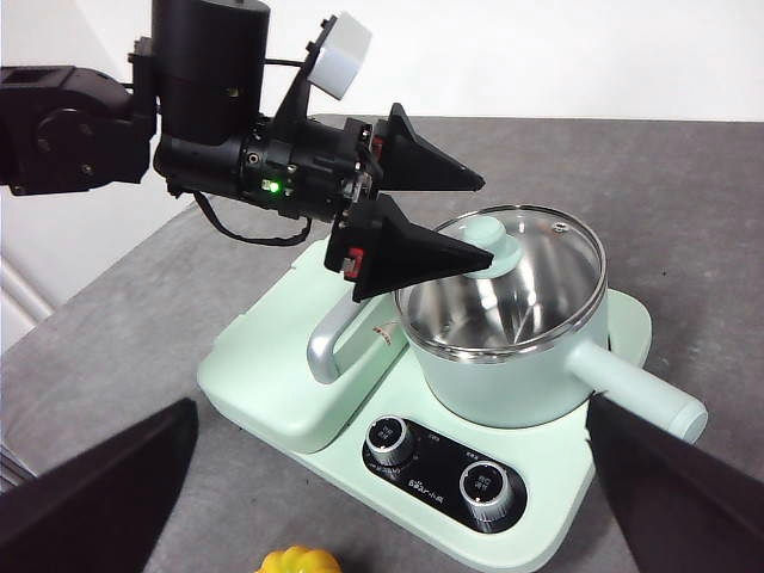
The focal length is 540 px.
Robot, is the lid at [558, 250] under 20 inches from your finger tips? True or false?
True.
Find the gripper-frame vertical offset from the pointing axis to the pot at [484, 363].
4.1 inches down.
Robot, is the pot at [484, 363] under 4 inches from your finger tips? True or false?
False.
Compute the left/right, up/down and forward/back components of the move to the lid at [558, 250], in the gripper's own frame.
4.8 inches right; 1.8 inches down; 10.7 inches forward.
